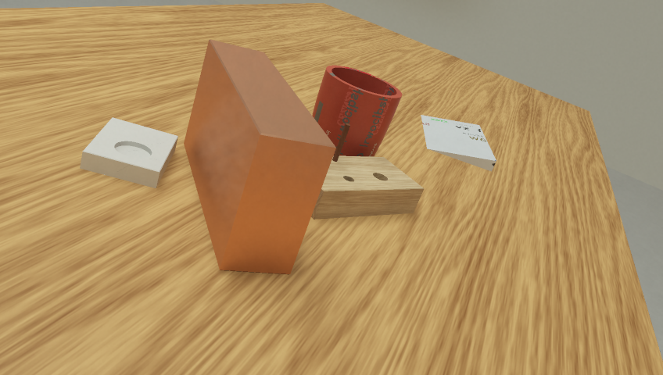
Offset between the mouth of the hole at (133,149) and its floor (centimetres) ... 0.3
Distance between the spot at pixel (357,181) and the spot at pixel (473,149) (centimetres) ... 27.4
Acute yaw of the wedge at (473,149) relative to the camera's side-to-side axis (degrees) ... 85
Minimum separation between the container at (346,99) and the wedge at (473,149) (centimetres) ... 11.7
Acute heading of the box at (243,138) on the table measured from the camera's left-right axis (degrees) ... 70
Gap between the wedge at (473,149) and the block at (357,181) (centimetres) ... 15.3
